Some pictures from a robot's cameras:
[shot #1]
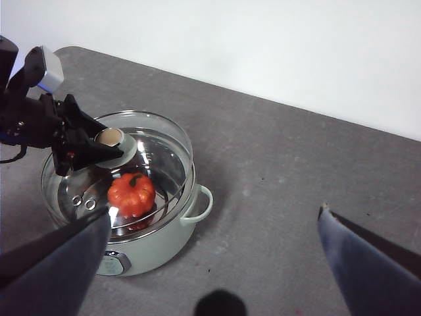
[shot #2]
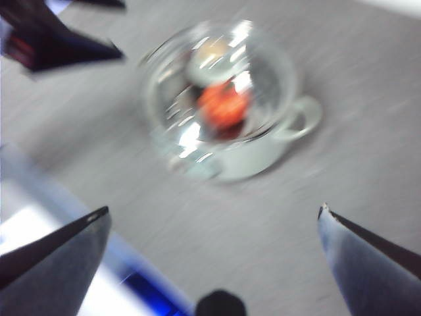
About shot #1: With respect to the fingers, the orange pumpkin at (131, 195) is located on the left.
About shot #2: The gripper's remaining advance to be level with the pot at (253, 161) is 11.9 inches.
